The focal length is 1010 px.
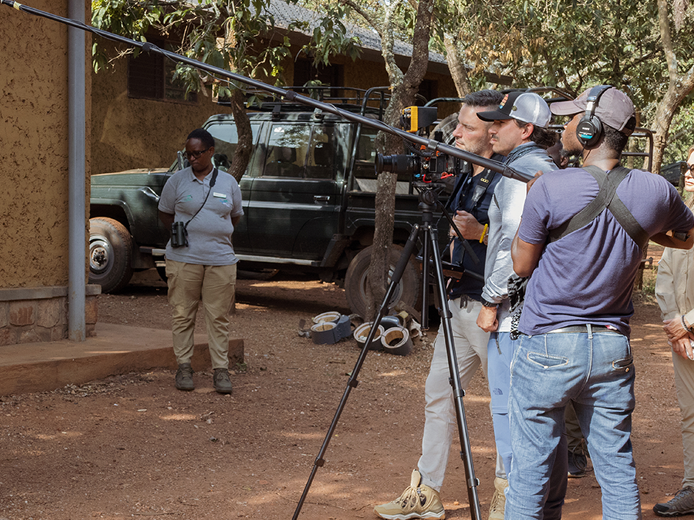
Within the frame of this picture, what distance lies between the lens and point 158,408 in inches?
263

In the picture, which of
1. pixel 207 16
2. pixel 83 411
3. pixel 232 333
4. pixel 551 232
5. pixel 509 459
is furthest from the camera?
pixel 207 16

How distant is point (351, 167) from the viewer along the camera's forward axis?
10.5 m

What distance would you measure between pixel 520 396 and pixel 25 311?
4.52m

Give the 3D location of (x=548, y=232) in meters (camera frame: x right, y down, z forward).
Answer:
(0.70, -0.10, 3.62)

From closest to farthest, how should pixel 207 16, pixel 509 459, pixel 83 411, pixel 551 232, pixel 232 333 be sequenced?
pixel 551 232
pixel 509 459
pixel 83 411
pixel 232 333
pixel 207 16

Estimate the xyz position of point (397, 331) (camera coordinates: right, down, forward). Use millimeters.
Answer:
(440, 632, 9106)

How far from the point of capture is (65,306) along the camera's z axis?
24.3 ft

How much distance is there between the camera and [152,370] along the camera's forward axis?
7414 mm

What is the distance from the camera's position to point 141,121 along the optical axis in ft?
45.0

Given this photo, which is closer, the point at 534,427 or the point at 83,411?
the point at 534,427

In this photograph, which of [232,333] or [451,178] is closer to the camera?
[451,178]

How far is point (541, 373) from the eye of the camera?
11.9ft

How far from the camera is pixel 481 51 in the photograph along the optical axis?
1465cm

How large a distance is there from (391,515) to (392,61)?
731cm

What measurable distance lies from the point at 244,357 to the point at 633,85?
37.0ft

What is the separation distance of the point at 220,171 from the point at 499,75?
36.4 feet

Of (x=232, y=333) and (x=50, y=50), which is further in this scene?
(x=232, y=333)

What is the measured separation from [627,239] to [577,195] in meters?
0.23

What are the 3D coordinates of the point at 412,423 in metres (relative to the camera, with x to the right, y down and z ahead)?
(0.44, 1.12, 7.00)

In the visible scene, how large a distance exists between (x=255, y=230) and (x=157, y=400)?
4.21 metres

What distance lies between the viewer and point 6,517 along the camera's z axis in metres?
4.58

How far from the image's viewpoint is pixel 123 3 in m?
10.7
